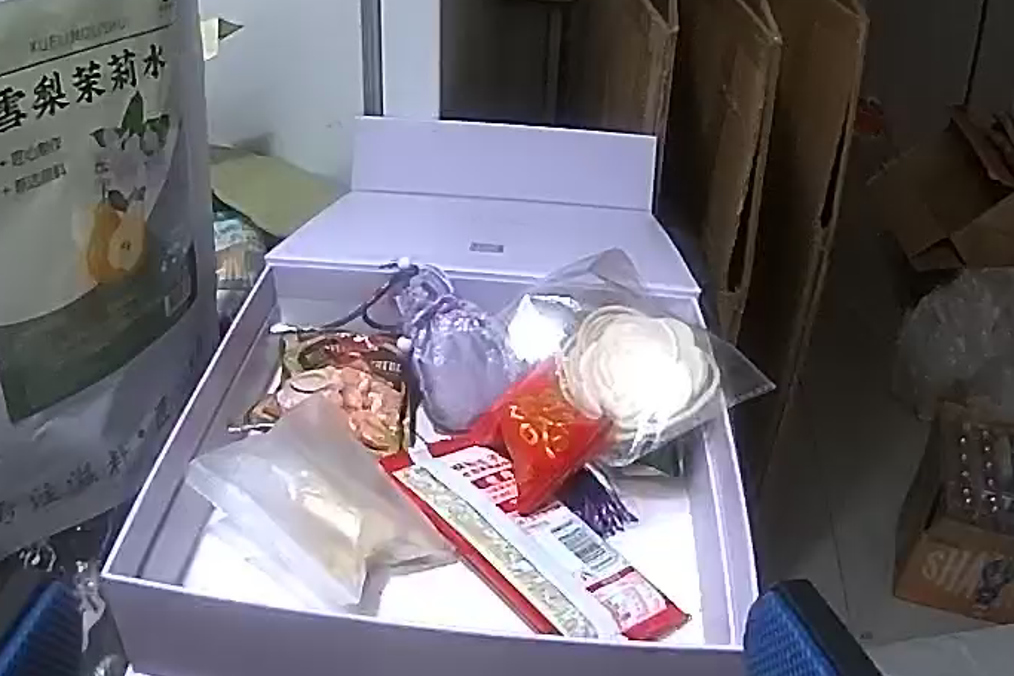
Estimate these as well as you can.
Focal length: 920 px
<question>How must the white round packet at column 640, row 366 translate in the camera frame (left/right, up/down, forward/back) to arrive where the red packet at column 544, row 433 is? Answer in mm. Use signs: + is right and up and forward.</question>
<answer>[-43, -27, -8]</answer>
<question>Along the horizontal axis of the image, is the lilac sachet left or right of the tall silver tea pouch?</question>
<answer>right</answer>
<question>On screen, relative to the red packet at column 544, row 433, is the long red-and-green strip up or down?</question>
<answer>down</answer>
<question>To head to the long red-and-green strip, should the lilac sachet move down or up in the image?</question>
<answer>down</answer>
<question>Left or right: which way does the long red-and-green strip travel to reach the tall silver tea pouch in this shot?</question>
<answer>left</answer>
